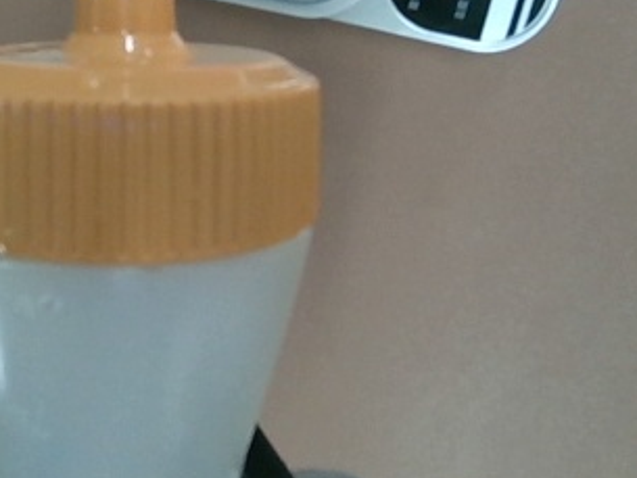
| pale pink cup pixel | no pale pink cup in this image |
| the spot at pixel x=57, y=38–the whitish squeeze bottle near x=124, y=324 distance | 238 mm |
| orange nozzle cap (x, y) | x=124, y=157 |
